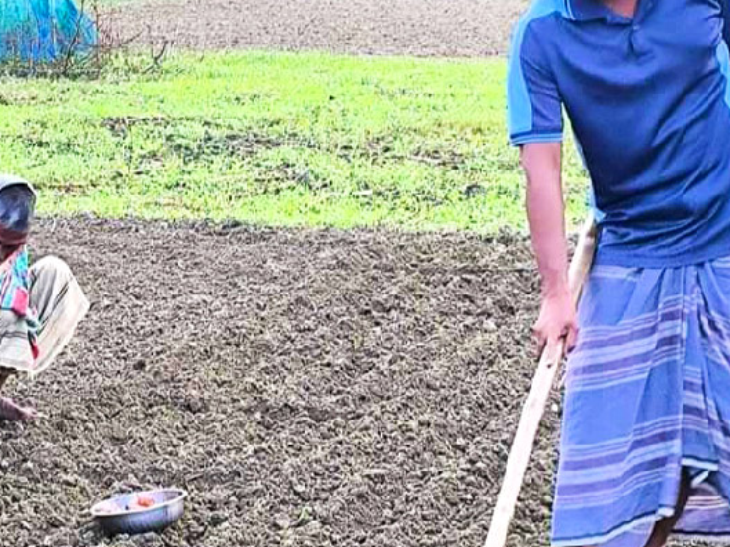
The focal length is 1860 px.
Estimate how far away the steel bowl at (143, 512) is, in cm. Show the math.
Endpoints: (90, 516), (184, 508)
Real size ≈ 27.7 cm
Size in the image = √((184 − 90)² + (516 − 508)²) = 94 px
Distance = focal length × real size / size in the image = 1860 × 27.7 / 94 = 548.1 cm
